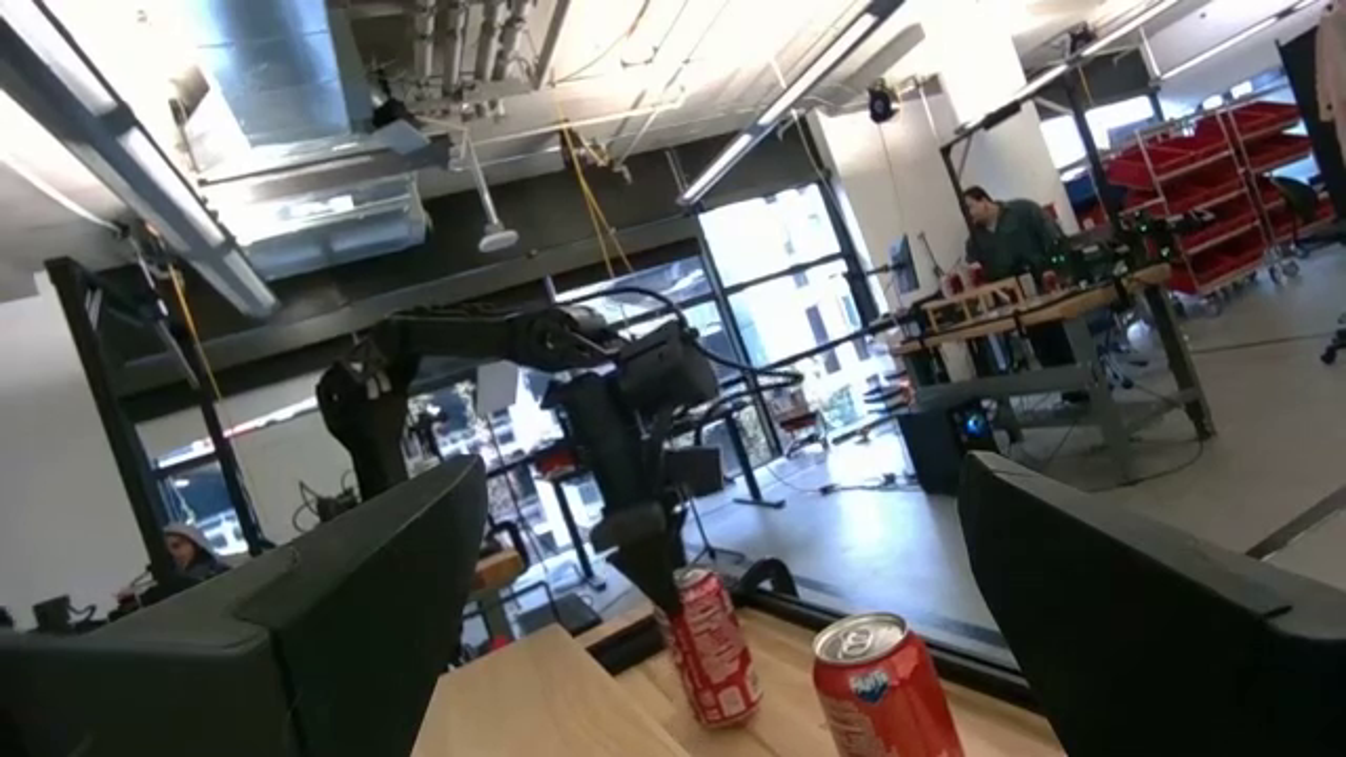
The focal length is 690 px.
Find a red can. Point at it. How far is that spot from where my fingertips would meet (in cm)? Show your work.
Where the fingertips would meet: pixel (737, 496), depth ~ 10.9 cm
Red can: pixel (875, 682), depth ~ 35.8 cm
Forward = object depth - fingertip depth = 35.8 - 10.9 = 24.9 cm
Right of the fingertips ~ 9.7 cm
Down from the fingertips ~ 14.0 cm
Straight-line distance = sqrt(forward**2 + right**2 + down**2) = sqrt(24.9**2 + 9.7**2 + 14.0**2) = 30.2 cm
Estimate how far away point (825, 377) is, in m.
5.01
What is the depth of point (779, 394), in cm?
499.9
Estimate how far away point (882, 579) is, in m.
2.73
